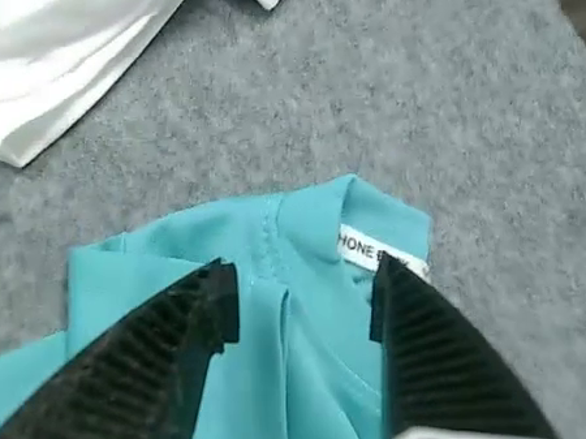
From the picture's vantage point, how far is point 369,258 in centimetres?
22.5

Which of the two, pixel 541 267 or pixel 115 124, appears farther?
pixel 541 267

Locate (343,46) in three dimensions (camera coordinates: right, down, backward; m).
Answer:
(0.021, -0.073, -0.245)

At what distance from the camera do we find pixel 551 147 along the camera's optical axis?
0.899 feet

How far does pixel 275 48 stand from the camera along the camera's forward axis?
23.3 cm

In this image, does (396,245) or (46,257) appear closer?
(46,257)

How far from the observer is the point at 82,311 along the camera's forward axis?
182 millimetres

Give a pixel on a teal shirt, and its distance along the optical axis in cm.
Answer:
(311,236), 21.4 cm

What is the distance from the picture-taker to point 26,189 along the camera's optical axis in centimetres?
19.0

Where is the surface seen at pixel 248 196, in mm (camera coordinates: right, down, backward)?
(-16, -8, -214)

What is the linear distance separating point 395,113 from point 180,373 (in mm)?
174

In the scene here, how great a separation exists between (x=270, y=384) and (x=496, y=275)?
0.109 metres

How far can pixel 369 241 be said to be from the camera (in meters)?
0.228

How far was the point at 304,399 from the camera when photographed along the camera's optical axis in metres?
0.202

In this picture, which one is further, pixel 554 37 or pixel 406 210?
pixel 554 37

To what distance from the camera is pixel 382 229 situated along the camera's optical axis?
23.2 centimetres

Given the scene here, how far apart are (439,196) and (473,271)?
33 millimetres

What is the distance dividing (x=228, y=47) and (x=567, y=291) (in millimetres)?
175
